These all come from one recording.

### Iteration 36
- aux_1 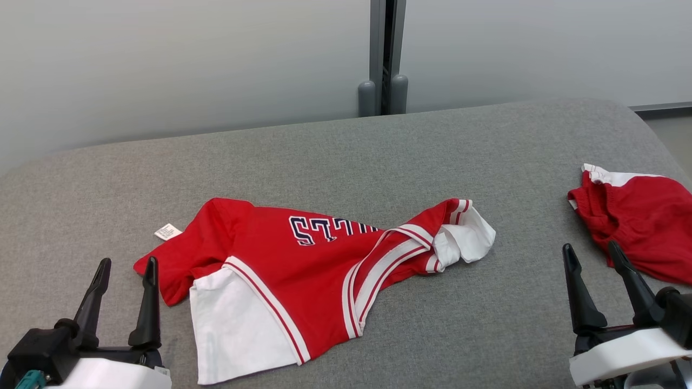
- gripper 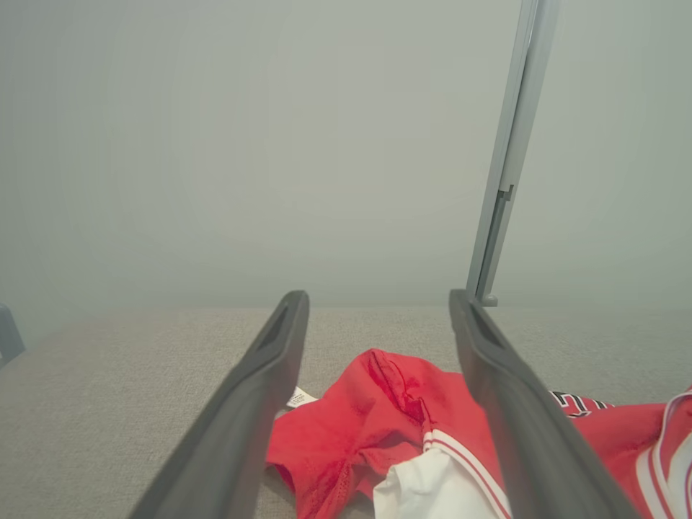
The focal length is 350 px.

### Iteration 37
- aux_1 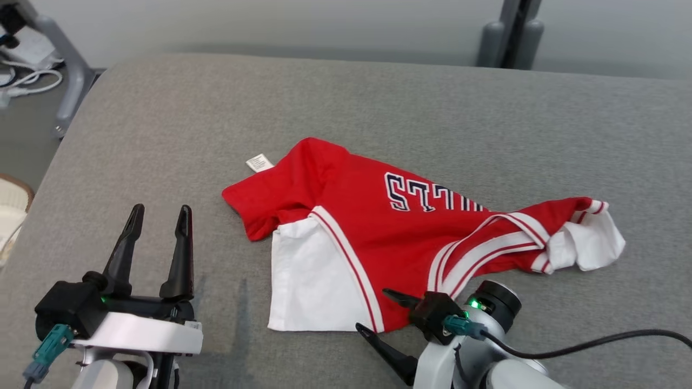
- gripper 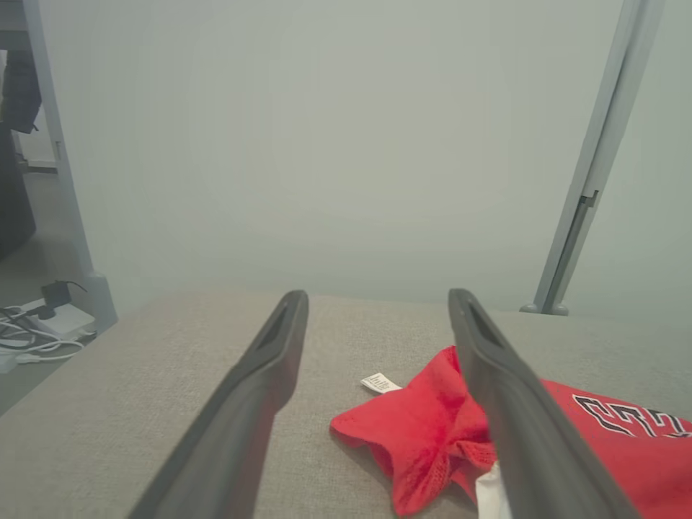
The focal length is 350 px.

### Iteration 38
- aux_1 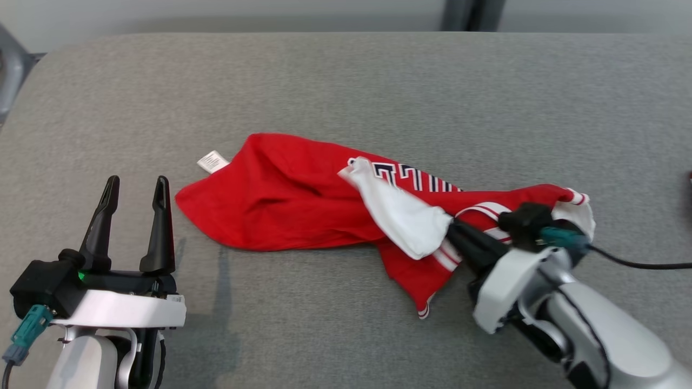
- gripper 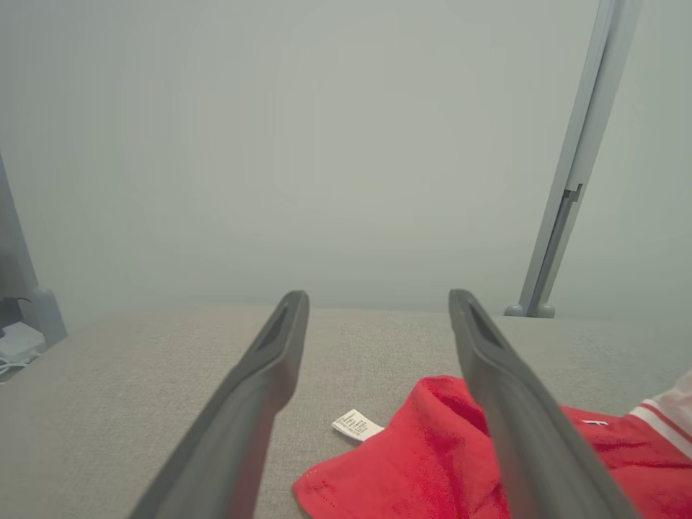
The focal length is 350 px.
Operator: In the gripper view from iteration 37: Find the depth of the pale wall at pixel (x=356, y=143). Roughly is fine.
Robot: Around 66 cm.
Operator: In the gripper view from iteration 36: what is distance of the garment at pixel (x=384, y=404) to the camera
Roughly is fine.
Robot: Somewhere near 25 cm.
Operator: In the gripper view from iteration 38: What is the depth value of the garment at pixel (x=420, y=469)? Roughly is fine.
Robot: About 21 cm.
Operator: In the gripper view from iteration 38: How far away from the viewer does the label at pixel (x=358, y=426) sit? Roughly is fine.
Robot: Maybe 26 cm.
